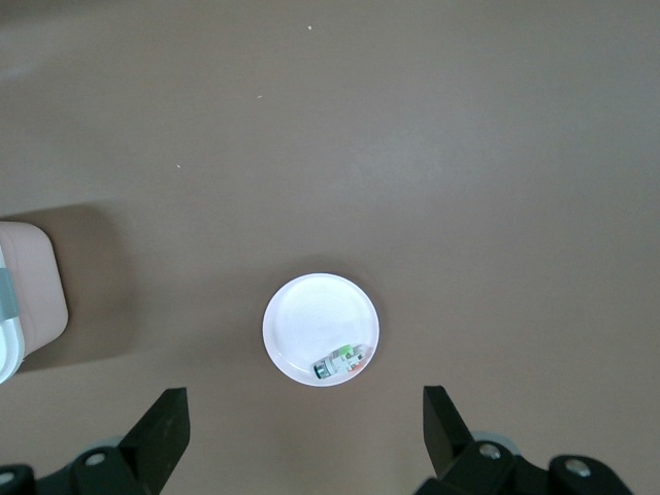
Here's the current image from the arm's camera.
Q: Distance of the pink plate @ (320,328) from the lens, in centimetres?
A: about 64.4 centimetres
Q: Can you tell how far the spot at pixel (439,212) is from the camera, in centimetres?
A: about 62.5 centimetres
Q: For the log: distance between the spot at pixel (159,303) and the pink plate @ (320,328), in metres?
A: about 0.266 metres
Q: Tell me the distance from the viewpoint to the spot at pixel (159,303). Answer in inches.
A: about 25.6 inches
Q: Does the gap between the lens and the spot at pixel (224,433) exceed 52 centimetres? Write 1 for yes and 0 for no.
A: 1
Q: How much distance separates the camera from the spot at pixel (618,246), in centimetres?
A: about 62.4 centimetres
